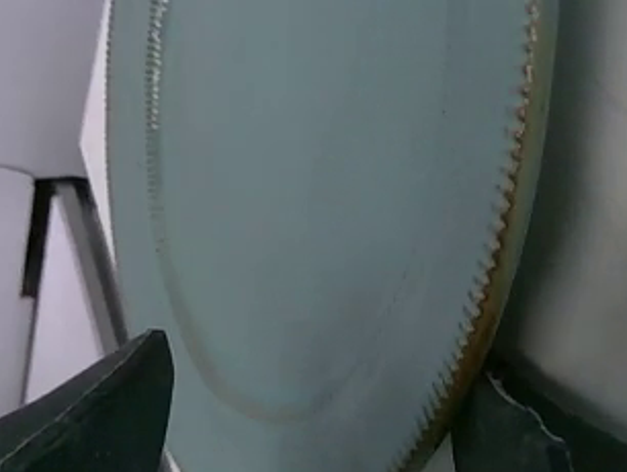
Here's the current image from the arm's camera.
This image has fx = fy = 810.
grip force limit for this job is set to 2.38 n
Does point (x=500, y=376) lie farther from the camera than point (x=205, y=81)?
No
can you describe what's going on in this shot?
a large pale blue-green dish with a ridged, brownish edge takes up most of the view, tilted steeply. dark gripper fingers show at the bottom left and bottom right. the background is plain grey and whitish surfaces, with a dark gap on the left.
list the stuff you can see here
a plate, dark gripper fingers, grey and whitish surfaces
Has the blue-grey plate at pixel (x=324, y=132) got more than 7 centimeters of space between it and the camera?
Yes
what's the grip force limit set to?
2.38 n
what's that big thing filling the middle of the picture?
it looks like a pale blue-green plate or dish with a brownish ridged rim, seen at a steep angle.
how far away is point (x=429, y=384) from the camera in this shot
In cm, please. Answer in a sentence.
The camera is separated from point (x=429, y=384) by 12.5 centimeters.
